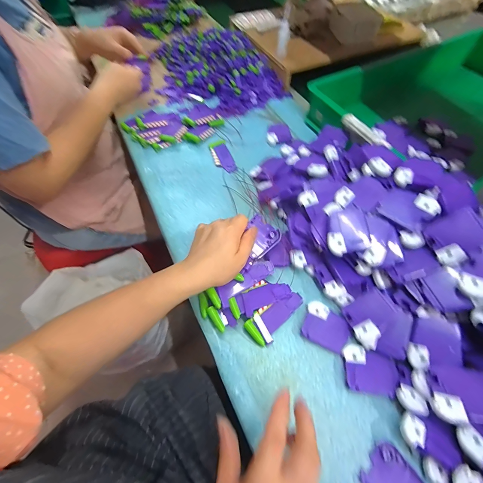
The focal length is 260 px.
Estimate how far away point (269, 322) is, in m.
0.353
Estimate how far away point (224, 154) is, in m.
0.534
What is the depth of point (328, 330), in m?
0.348
